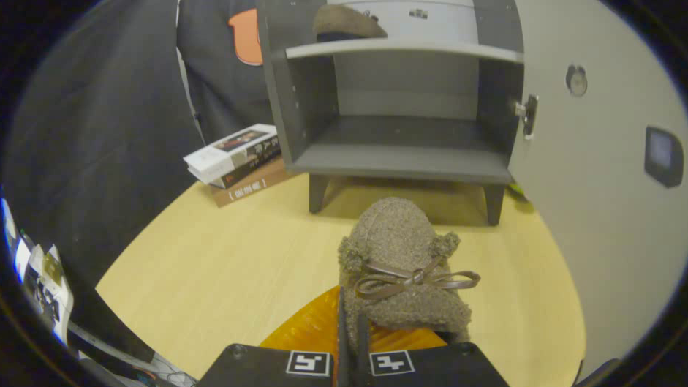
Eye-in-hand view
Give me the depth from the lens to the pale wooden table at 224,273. 32.9cm
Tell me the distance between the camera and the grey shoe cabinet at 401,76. 47.3cm
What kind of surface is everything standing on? A pale wooden tabletop
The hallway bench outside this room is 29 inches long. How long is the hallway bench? 29 inches
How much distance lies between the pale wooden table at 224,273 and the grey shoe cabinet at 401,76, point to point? 56.9cm
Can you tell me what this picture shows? A gripper is at a fuzzy brown shoe with a bow, in front of an open grey cabinet with a similar brown item on its upper shelf and a stack of books beside it.
